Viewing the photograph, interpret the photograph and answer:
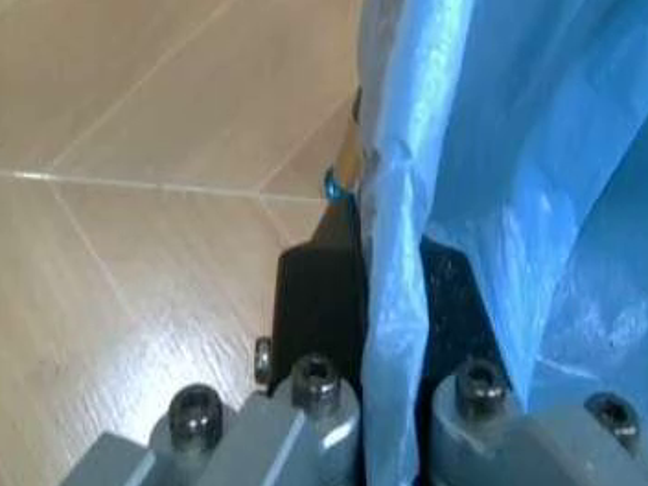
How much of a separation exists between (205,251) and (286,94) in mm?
141

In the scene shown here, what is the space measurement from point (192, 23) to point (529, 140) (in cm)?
44.6

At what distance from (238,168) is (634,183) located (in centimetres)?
39.0

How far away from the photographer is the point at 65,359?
50.4cm

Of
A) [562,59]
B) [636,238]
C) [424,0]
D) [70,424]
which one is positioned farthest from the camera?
[70,424]

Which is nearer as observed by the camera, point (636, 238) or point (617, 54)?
point (617, 54)

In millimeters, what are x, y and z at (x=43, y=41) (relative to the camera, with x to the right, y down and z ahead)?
(-271, -147, 568)

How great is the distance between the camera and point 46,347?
0.505 m

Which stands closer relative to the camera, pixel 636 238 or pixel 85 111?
pixel 636 238

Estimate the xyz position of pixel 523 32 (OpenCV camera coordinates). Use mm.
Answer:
(63, -50, 186)

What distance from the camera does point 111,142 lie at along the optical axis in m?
0.553

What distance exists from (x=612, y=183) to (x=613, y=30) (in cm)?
5.0

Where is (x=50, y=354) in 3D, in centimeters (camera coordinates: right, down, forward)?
(-23.2, 7.1, 50.4)

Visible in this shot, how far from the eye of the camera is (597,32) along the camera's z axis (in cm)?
19.6

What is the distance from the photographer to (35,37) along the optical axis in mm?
568

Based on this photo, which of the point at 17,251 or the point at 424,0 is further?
the point at 17,251

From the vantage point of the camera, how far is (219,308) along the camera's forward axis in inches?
20.81

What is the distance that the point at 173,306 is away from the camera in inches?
20.66

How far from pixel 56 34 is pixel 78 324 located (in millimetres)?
219

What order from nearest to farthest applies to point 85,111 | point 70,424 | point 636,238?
1. point 636,238
2. point 70,424
3. point 85,111

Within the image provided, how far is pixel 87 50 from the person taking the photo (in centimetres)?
57.1

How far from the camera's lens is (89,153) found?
548mm

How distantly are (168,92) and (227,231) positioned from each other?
0.393 feet
